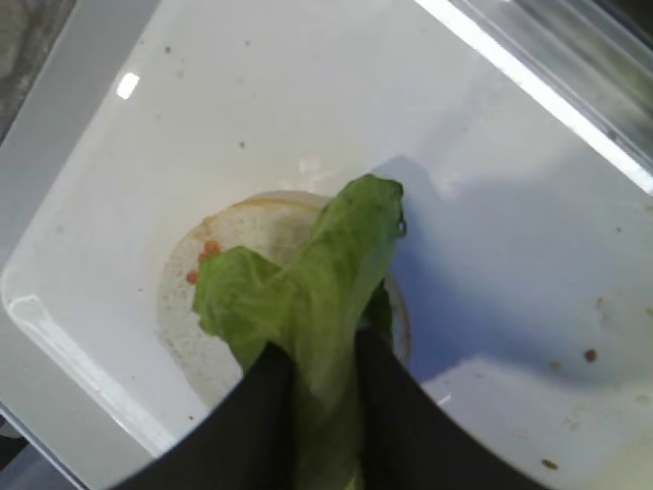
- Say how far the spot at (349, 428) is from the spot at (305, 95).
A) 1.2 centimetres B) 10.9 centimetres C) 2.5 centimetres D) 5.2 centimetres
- B
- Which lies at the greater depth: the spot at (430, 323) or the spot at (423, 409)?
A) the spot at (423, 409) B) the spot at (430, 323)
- B
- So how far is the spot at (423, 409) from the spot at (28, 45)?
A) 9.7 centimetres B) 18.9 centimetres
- B
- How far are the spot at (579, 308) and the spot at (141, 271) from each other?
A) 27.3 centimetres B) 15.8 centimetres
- B
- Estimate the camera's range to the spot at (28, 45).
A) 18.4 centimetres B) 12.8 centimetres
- A
